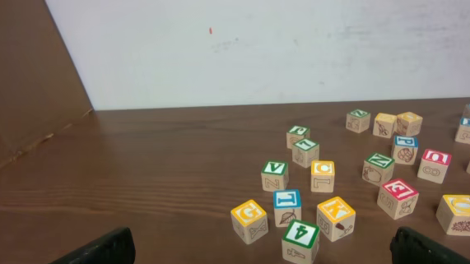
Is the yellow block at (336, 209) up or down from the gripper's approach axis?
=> Go down.
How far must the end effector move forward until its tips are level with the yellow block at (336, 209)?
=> 157 mm in the pointing direction.
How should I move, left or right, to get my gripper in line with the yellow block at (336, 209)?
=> Looks like right.
